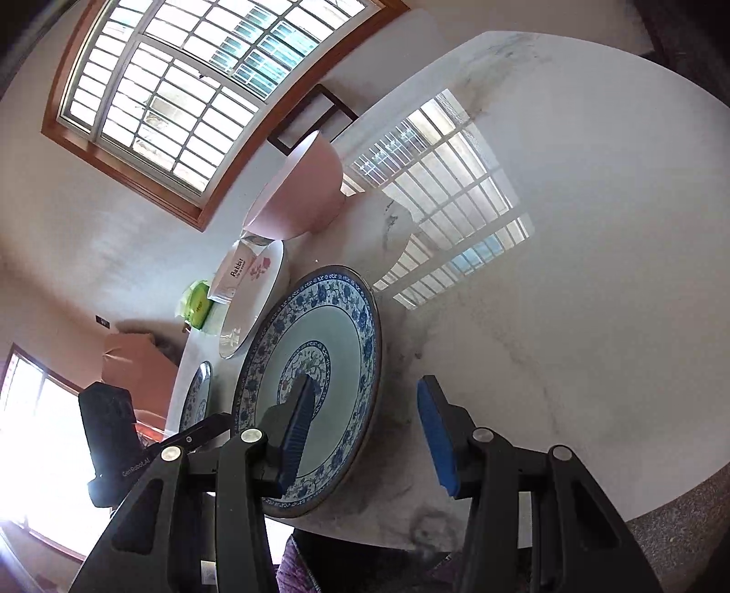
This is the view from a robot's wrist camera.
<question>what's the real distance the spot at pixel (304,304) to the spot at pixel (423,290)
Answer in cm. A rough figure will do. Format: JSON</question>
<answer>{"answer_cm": 12}</answer>
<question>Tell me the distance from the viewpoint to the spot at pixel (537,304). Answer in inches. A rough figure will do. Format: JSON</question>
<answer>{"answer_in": 5}</answer>
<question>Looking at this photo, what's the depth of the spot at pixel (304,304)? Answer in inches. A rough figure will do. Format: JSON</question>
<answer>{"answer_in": 10}</answer>
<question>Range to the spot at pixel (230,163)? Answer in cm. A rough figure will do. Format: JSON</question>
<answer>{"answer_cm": 116}</answer>
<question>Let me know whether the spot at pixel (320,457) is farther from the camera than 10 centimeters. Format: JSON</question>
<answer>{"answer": true}</answer>
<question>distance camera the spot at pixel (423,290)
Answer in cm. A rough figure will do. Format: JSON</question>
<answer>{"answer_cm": 17}</answer>
